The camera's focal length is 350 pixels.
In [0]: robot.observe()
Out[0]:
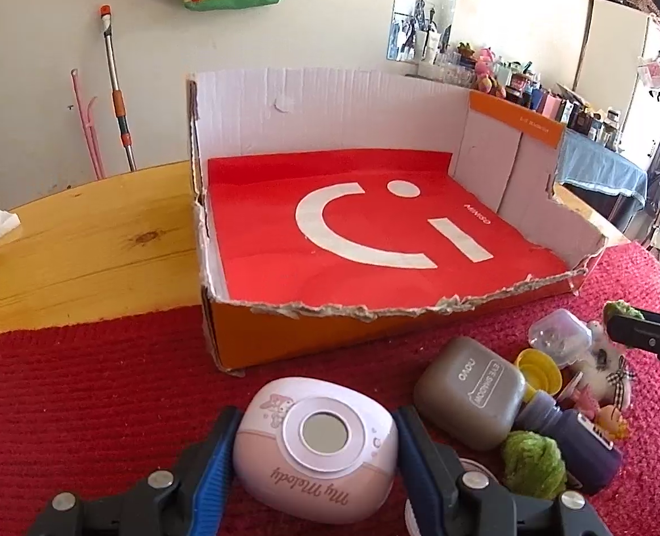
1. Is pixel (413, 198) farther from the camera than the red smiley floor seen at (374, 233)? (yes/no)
Yes.
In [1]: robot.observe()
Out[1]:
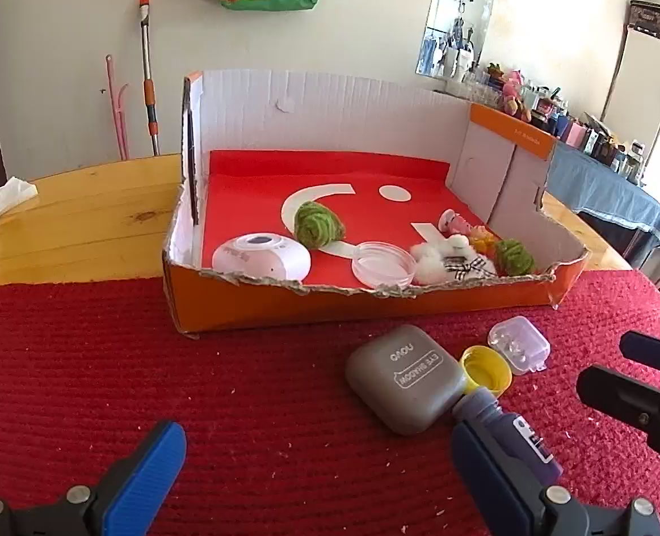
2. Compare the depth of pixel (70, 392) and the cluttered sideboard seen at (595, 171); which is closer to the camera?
Pixel (70, 392).
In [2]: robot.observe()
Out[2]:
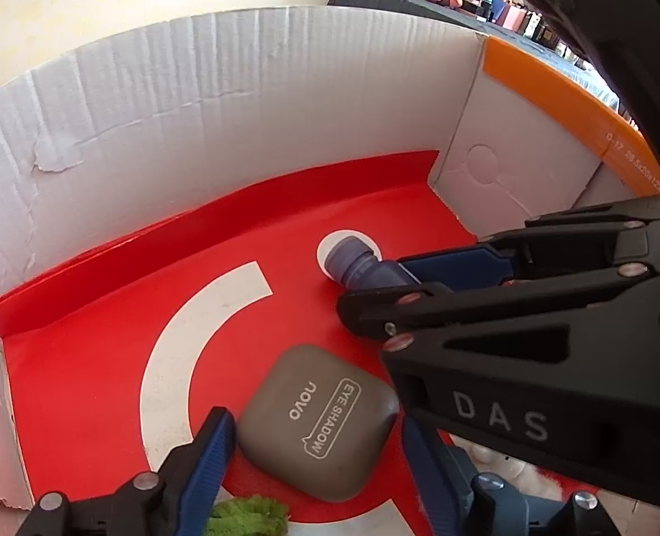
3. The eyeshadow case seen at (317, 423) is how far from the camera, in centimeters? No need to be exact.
Approx. 10 centimetres.
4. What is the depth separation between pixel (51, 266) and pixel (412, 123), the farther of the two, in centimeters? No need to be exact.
Approx. 6 centimetres.
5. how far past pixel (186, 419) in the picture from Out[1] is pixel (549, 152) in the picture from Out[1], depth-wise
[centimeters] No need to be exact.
Approx. 11 centimetres.
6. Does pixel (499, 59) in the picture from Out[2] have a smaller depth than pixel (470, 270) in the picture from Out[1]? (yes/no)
Yes.
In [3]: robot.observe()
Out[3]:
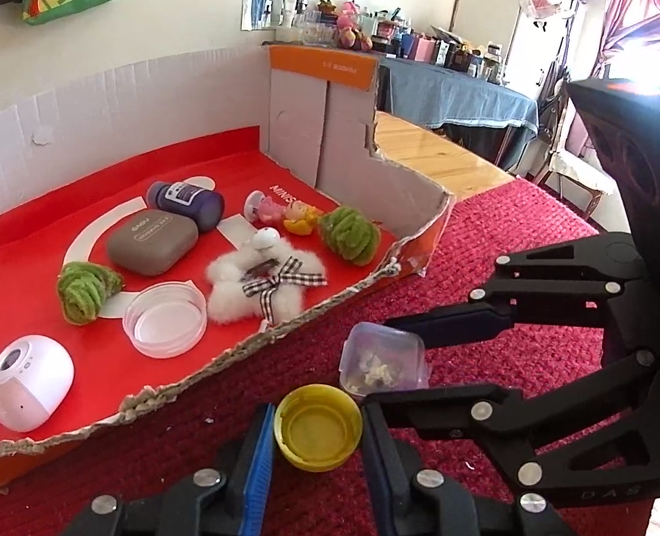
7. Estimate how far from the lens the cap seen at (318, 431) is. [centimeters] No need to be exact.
Approx. 11 centimetres.
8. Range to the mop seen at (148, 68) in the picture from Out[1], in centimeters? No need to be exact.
Approx. 94 centimetres.
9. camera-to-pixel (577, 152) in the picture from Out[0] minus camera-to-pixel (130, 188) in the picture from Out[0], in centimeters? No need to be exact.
Approx. 65 centimetres.
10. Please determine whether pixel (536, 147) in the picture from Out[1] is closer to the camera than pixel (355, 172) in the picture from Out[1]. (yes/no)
Yes.
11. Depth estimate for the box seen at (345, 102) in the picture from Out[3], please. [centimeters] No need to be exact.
Approx. 22 centimetres.
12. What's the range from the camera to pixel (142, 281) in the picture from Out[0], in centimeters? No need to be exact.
Approx. 20 centimetres.
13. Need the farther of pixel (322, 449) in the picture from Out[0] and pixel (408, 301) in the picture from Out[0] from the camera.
Pixel (408, 301) in the picture from Out[0].
